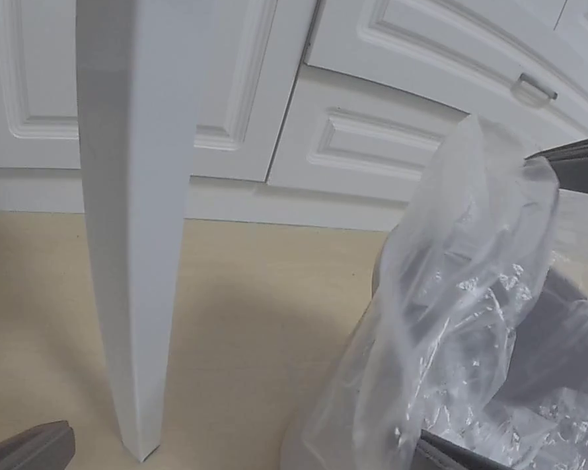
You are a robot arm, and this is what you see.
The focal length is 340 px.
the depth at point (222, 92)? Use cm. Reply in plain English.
Point (222, 92) appears at a camera distance of 40.0 cm.
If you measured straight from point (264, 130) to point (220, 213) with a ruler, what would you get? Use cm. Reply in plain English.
From point (264, 130) to point (220, 213) it is 15.5 cm.
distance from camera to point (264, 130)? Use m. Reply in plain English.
Measured from the camera, point (264, 130) is 0.453 m away.
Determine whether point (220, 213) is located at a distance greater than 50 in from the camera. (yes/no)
no
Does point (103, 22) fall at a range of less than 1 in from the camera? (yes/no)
no
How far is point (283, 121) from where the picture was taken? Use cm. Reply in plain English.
From the viewpoint of this photo, point (283, 121) is 45.4 cm away.
